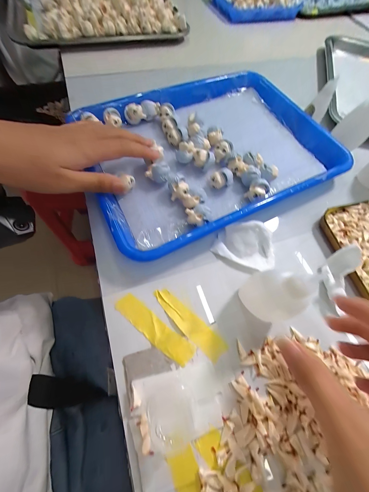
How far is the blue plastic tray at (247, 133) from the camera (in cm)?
26.2
